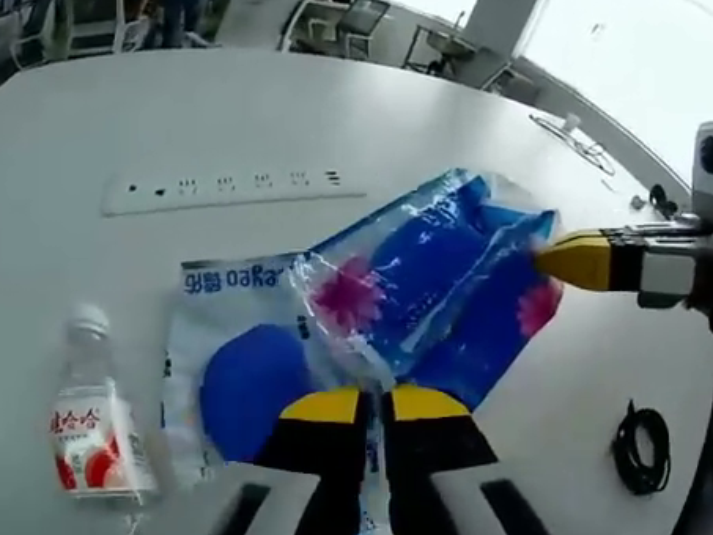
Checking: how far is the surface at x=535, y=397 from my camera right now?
24.9 centimeters

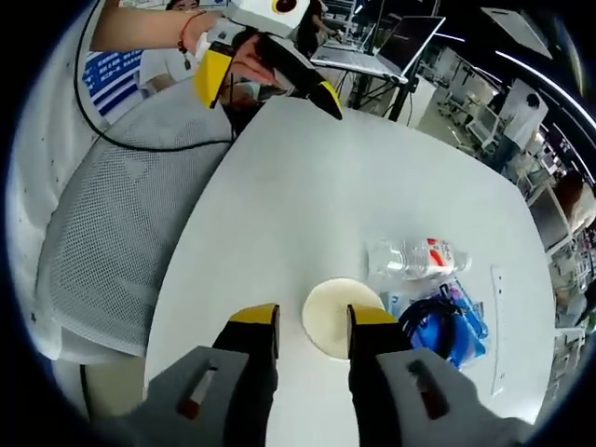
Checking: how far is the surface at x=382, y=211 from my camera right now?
30.6 centimeters

